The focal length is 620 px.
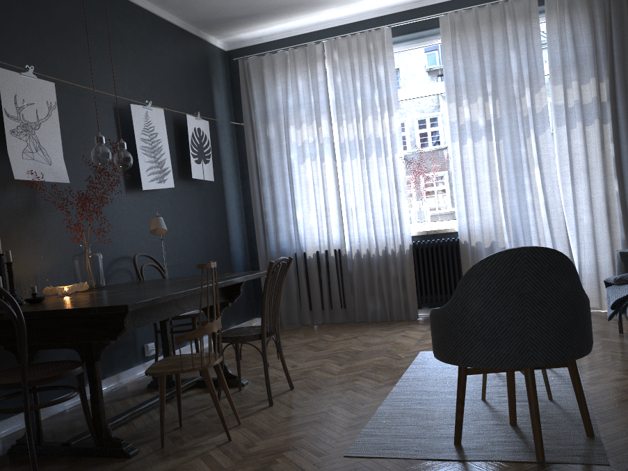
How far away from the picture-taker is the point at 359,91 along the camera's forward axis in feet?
19.6

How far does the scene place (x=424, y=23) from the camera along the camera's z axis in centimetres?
593

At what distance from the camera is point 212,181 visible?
603cm

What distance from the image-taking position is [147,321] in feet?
10.1

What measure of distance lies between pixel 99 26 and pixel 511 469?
408 cm

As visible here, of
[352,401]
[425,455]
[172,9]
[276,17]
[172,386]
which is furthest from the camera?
[276,17]

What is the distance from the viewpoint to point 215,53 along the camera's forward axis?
638 cm

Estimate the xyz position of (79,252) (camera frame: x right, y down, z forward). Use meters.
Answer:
(-1.58, 0.12, 4.12)

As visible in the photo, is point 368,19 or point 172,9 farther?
point 368,19

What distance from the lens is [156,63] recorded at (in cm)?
528

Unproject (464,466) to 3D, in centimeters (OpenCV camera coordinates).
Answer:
(57, 88, 232)

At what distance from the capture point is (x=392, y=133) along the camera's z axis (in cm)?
585

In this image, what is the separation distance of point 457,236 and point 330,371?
7.81 ft

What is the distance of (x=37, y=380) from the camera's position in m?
2.55

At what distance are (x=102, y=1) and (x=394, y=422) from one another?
3.74m

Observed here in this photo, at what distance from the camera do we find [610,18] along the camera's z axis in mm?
5230

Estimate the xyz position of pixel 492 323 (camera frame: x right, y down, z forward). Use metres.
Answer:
(0.67, 0.33, 2.33)

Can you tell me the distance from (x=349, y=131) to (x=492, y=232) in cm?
164

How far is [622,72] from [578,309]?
12.1 ft

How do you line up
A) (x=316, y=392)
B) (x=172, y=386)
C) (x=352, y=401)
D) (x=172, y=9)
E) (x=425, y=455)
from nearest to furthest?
(x=425, y=455), (x=352, y=401), (x=316, y=392), (x=172, y=386), (x=172, y=9)

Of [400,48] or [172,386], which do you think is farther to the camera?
[400,48]

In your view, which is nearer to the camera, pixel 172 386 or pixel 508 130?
pixel 172 386

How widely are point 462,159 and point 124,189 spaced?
9.74 feet
